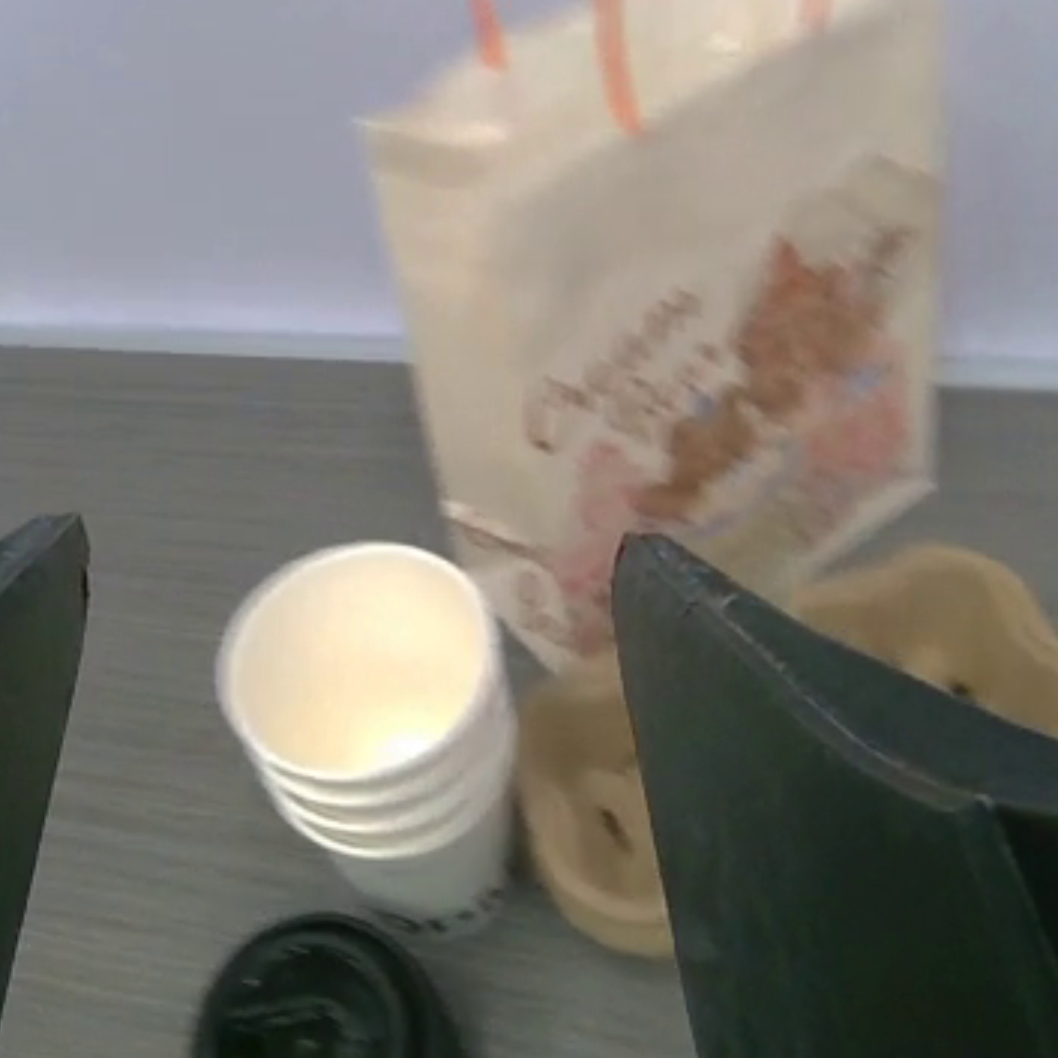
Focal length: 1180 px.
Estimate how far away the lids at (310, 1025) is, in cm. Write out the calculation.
True span ≈ 8.9 cm
Endpoints: (196, 1025), (454, 1025)
Apparent span = 454 − 196 = 258 px
Depth = focal length × true span / apparent span = 1180 × 8.9 / 258 = 40.7 cm
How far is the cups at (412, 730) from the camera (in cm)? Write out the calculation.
True span ≈ 9.1 cm
Endpoints: (248, 763), (513, 710)
Apparent span = √((513 − 248)² + (763 − 710)²) = 270 px
Depth = focal length × true span / apparent span = 1180 × 9.1 / 270 = 39.8 cm
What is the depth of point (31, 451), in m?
0.733
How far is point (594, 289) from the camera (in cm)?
40.7
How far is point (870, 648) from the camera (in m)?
0.469
